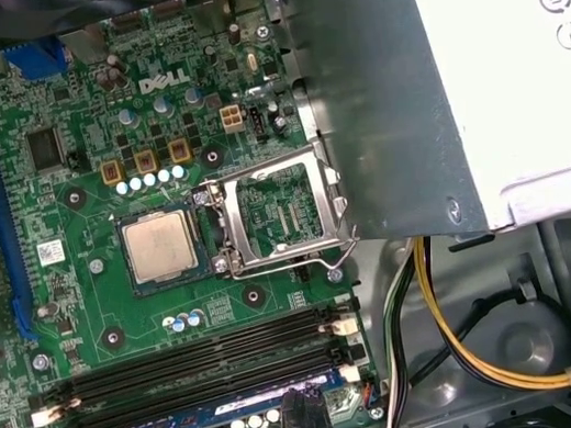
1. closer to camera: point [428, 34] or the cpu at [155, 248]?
Point [428, 34].
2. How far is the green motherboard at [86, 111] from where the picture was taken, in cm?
Roughly 23.0 cm.
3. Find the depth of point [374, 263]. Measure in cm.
Roughly 23.5 cm.
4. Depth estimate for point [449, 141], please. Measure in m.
Roughly 0.092 m.
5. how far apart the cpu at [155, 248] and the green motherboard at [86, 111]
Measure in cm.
Roughly 8.4 cm.
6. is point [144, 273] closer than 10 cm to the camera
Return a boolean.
False
